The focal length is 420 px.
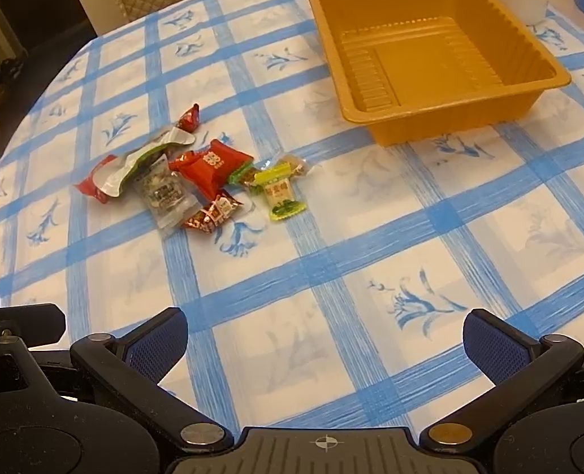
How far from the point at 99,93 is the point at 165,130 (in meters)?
0.21

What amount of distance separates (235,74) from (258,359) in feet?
1.17

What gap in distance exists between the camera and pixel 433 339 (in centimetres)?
28.2

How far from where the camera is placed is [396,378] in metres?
0.27

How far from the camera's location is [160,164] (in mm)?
409

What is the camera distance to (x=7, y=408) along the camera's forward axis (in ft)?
0.19

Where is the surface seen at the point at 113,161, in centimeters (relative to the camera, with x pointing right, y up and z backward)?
(-18.7, 7.6, -41.0)

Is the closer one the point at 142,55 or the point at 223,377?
the point at 223,377

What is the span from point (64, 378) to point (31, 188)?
501 millimetres

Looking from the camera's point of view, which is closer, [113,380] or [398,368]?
[113,380]

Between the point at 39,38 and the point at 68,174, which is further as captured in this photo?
the point at 39,38

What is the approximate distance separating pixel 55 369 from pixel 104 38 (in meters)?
0.77

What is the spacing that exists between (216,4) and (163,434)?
0.73m

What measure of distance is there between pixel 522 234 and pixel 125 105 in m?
0.50

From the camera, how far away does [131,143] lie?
1.549 ft

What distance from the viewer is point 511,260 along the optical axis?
29.8 centimetres

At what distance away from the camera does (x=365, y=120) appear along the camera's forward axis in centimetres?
31.9

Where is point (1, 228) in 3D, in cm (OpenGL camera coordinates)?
(-37.6, 0.5, -45.4)

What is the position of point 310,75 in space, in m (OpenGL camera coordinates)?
(0.019, 0.187, -0.469)

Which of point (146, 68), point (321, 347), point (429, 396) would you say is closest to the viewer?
point (429, 396)

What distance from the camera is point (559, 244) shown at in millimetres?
293

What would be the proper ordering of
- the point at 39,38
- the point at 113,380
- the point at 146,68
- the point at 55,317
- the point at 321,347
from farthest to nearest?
the point at 39,38, the point at 146,68, the point at 321,347, the point at 55,317, the point at 113,380

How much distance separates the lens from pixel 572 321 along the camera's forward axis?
0.26 m
